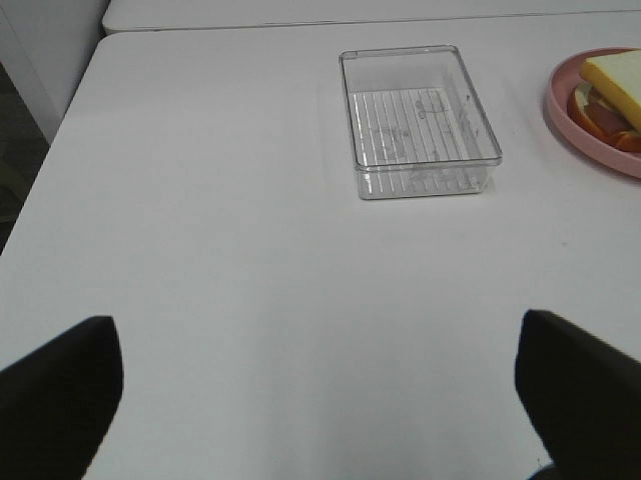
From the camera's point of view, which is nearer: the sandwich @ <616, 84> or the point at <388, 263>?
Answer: the point at <388, 263>
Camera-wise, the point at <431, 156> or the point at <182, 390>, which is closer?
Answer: the point at <182, 390>
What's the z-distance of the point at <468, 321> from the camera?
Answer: about 391 millimeters
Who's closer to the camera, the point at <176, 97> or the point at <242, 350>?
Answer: the point at <242, 350>
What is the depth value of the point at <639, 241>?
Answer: about 439 millimeters
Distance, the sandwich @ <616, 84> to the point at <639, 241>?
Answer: about 163 millimeters
